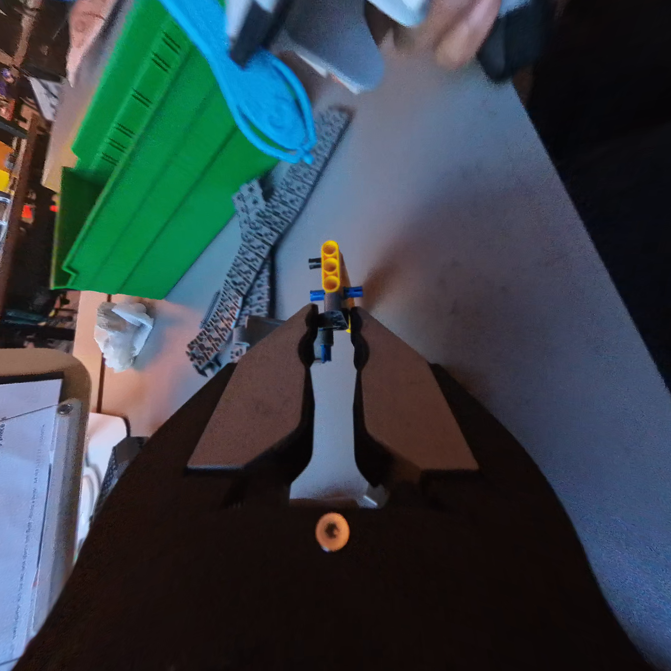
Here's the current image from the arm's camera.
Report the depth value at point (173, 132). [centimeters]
21.6 centimeters
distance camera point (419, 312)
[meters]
0.169 meters
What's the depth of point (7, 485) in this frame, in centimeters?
26.3 centimeters
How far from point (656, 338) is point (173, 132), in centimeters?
32.0 centimeters
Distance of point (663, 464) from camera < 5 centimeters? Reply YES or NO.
NO
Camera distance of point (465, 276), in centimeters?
15.7 centimeters
